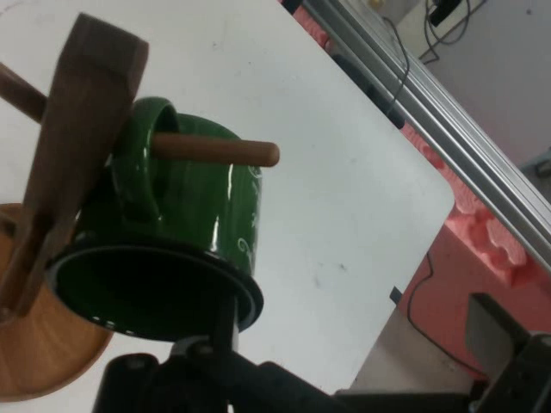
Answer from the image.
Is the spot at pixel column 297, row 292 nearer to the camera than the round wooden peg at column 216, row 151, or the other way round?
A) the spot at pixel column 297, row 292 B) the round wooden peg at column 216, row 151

B)

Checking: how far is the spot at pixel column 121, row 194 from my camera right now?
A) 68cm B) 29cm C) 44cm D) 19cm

D)

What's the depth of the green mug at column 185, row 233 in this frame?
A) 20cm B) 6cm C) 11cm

A)

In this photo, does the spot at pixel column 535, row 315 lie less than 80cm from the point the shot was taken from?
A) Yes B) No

B)

